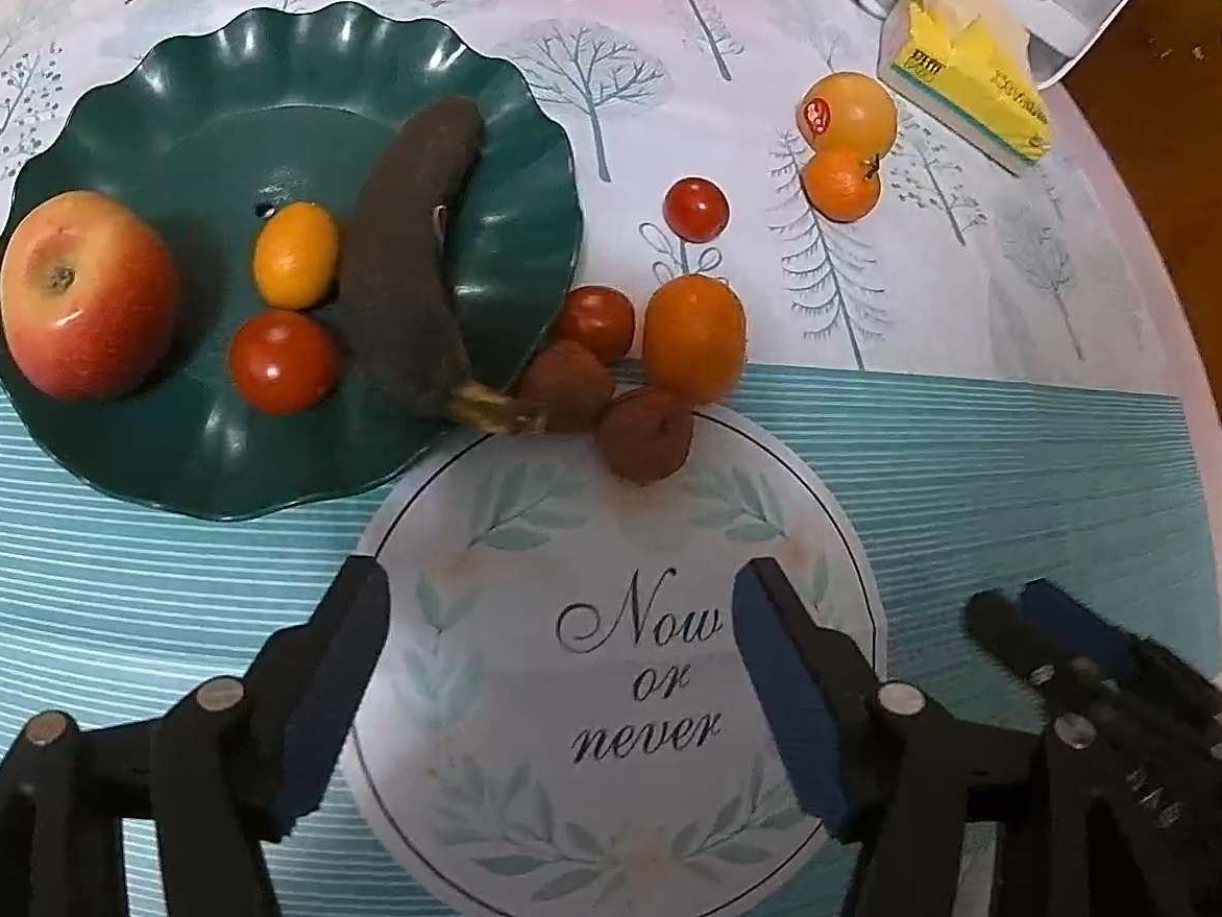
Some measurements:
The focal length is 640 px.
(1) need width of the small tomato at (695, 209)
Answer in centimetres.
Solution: roughly 2.9 cm
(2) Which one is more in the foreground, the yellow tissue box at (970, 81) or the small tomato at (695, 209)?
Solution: the small tomato
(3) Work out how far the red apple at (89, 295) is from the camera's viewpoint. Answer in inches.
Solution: roughly 6.0 in
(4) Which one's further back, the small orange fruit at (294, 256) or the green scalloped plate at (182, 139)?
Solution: the green scalloped plate
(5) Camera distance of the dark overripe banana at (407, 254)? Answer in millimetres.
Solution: roughly 199 mm
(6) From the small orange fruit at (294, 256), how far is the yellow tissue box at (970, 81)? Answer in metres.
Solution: roughly 0.430 m
